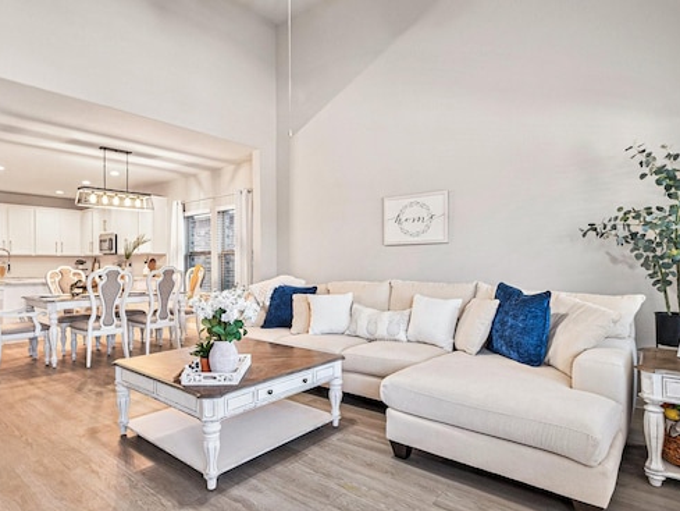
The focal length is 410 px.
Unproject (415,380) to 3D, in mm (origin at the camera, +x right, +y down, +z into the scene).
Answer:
(418, 717, 2425)

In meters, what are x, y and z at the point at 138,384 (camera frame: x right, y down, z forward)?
(-1.24, 0.80, 2.43)

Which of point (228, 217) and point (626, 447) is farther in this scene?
point (228, 217)

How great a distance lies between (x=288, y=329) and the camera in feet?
13.5

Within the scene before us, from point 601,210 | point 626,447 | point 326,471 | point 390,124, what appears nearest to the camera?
point 326,471

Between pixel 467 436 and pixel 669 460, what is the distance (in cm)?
112

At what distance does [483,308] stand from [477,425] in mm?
1187

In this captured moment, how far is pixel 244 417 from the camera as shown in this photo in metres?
2.78

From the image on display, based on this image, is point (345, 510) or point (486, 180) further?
point (486, 180)

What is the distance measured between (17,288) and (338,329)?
19.9ft

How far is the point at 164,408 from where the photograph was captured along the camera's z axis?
306cm

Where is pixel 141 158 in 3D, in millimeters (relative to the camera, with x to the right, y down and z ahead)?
(-2876, -1402, 5685)

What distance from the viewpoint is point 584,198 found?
3.51 m

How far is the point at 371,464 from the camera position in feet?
7.83

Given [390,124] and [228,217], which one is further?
[228,217]

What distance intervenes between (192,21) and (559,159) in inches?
156

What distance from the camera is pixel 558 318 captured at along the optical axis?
2.99 meters

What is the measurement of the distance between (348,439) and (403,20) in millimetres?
4110

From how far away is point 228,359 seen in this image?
7.42ft

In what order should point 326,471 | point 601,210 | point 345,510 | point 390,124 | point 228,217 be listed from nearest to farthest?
point 345,510 → point 326,471 → point 601,210 → point 390,124 → point 228,217

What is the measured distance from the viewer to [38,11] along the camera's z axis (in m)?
3.17

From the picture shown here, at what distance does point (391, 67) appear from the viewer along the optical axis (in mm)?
4514

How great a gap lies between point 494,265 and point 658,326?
1.25 meters
